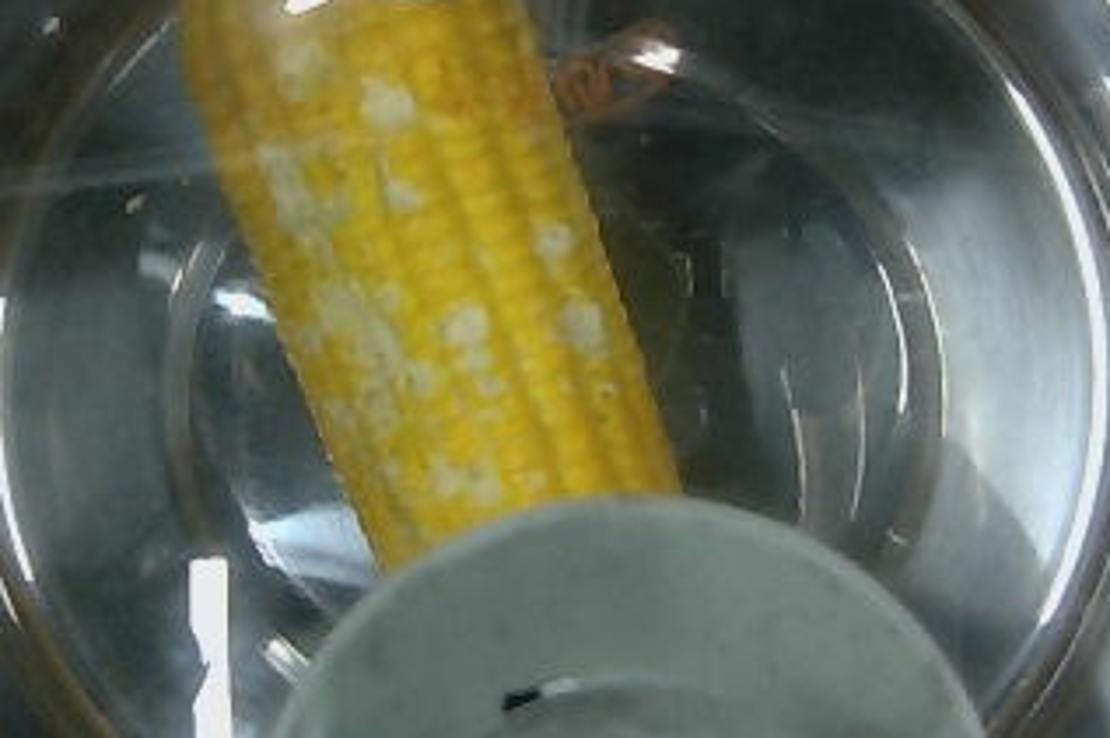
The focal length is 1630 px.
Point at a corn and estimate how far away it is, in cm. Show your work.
Location: (404, 190)
Endpoints: (260, 270), (577, 167)
Span in the image = sqrt((577 - 260)**2 + (270 - 167)**2) = 333 px
Real span ~ 4.7 cm
Depth = focal length * real span / span in the image = 1630 * 4.7 / 333 = 23.0 cm
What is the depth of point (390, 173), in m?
0.219
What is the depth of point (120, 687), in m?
0.250
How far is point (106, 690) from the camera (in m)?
0.248
